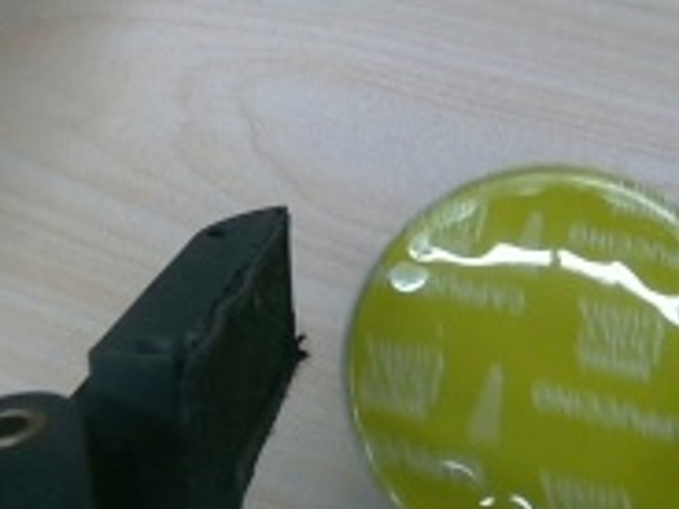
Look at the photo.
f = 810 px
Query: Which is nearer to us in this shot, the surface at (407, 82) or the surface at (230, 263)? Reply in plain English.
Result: Looking at the surface at (407, 82) and the surface at (230, 263), what sits nearer the lens is the surface at (230, 263).
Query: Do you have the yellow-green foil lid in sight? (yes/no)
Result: Yes
